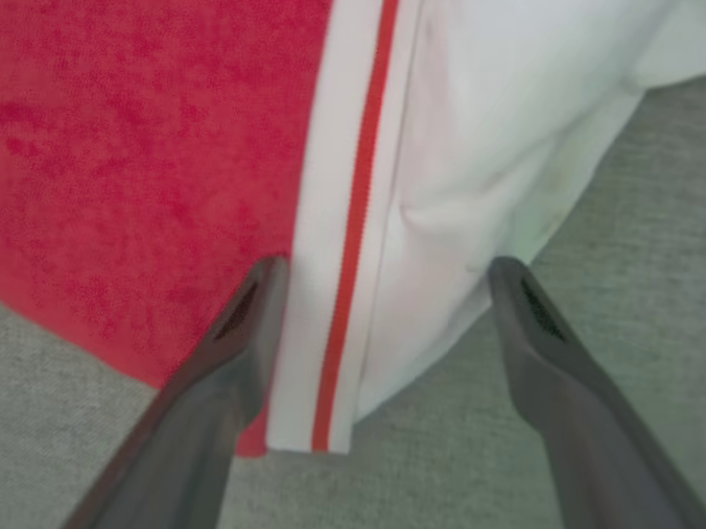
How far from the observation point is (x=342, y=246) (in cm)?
10.3

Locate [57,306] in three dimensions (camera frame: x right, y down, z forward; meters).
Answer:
(-0.067, 0.009, 0.117)

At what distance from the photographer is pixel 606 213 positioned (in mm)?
97

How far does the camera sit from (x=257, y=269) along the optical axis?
0.330ft

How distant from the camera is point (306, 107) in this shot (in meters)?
0.10

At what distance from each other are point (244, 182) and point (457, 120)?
4.7 cm

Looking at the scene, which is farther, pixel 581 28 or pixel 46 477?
pixel 46 477

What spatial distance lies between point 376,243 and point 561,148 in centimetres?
3.9

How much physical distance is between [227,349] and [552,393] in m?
0.05

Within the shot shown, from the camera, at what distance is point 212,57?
0.11 metres

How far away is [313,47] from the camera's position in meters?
0.10

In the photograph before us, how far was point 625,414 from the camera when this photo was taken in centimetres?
6.8

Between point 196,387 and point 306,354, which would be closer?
point 196,387

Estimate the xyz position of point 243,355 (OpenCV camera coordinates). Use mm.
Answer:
(-17, 14, 83)

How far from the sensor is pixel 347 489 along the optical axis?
11.3 cm

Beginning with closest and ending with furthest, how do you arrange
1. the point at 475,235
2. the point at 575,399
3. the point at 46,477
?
the point at 575,399
the point at 475,235
the point at 46,477

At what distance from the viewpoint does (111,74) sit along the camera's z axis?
111mm

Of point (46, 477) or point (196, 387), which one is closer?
point (196, 387)

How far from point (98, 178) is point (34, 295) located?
0.03 meters

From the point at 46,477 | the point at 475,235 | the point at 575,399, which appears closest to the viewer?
the point at 575,399

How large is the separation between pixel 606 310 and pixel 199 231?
8.5 cm

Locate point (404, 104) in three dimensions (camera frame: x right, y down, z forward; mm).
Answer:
(10, -31, 95)

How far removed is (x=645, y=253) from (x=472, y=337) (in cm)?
3.8
